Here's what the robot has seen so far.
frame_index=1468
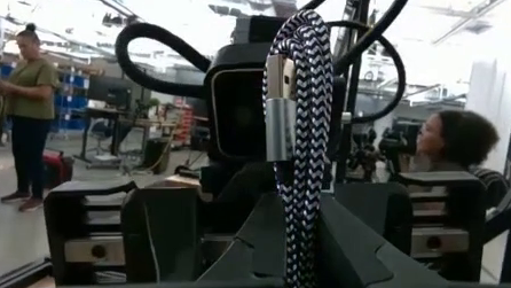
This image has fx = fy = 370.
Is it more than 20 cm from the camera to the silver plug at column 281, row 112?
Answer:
No
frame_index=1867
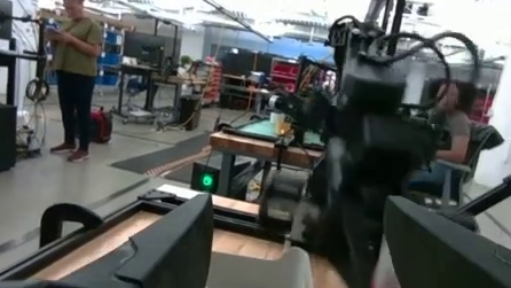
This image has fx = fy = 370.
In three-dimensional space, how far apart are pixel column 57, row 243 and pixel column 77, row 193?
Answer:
263.7 cm
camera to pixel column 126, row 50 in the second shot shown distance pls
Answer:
540.5 cm
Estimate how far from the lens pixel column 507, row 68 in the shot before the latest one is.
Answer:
378.3 cm
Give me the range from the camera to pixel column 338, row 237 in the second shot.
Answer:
30.2 cm
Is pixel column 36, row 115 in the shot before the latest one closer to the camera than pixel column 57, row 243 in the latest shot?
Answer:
No
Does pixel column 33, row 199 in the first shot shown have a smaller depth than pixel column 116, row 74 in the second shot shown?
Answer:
Yes
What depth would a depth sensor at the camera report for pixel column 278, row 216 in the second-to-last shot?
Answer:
8.8 cm
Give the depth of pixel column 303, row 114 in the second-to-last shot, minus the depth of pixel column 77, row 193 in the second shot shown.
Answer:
-287.6 cm
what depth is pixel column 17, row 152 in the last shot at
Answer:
333.5 cm
